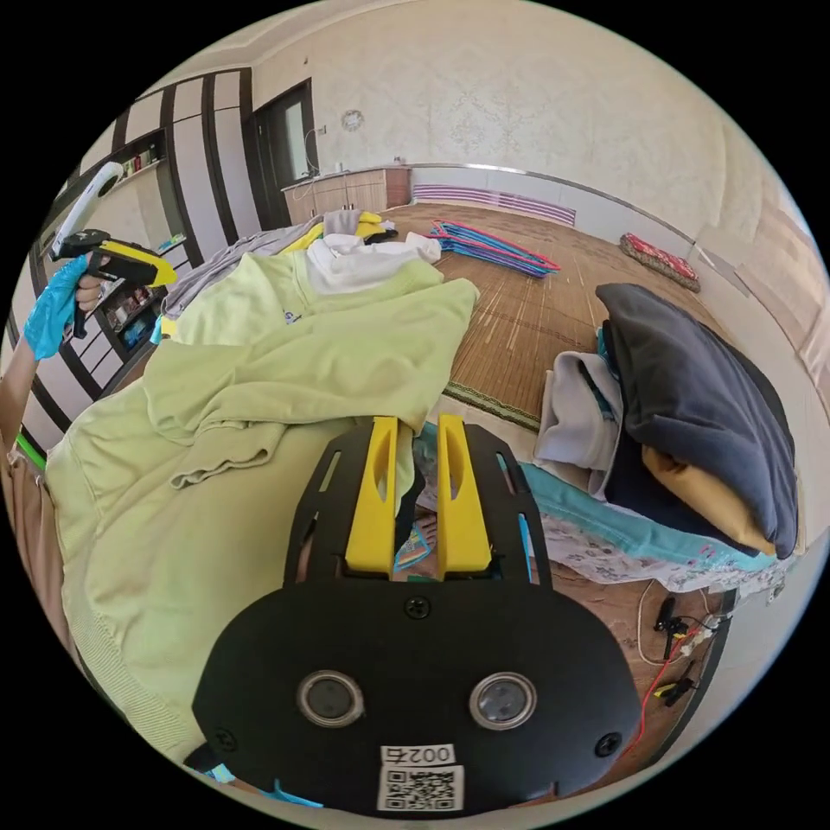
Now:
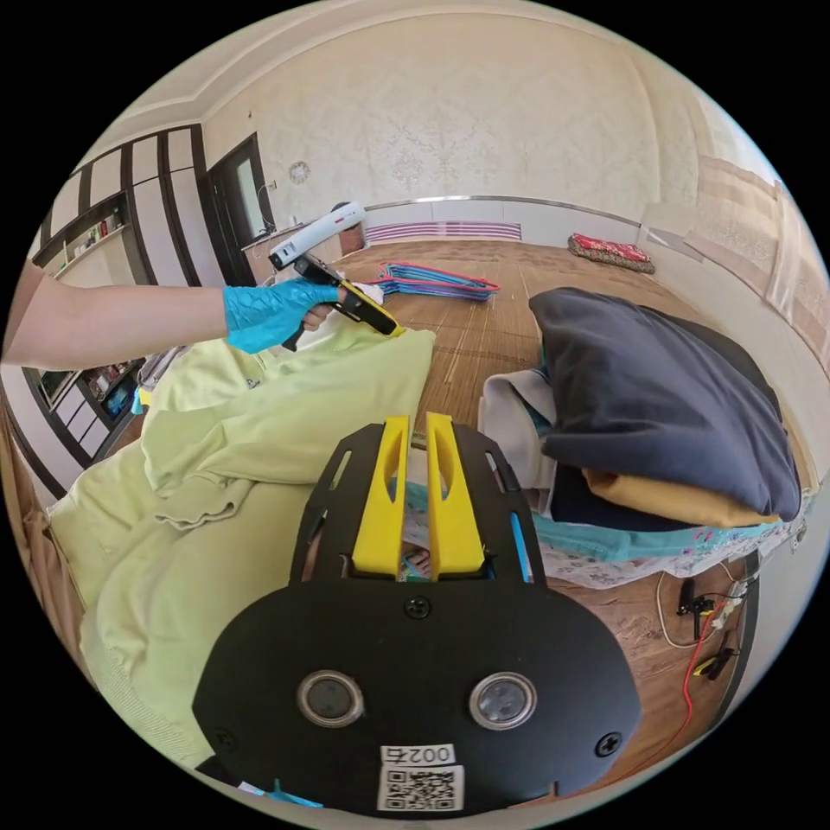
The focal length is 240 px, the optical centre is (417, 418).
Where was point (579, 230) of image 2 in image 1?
[634, 231]
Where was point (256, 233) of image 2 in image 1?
[298, 175]
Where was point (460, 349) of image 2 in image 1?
[520, 320]
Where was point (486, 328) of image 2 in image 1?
[544, 304]
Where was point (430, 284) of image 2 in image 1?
[487, 250]
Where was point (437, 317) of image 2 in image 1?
[494, 284]
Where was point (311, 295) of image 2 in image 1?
moved
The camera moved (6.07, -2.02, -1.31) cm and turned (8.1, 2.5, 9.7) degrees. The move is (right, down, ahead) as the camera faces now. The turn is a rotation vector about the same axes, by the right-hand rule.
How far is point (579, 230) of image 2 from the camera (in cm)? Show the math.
Same point in image 1: (634, 231)
Lens distortion: too large to triangulate
Depth by eye ≈ 148.6 cm
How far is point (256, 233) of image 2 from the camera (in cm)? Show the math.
Same point in image 1: (298, 175)
Lens distortion: too large to triangulate
Depth by eye ≈ 223.9 cm
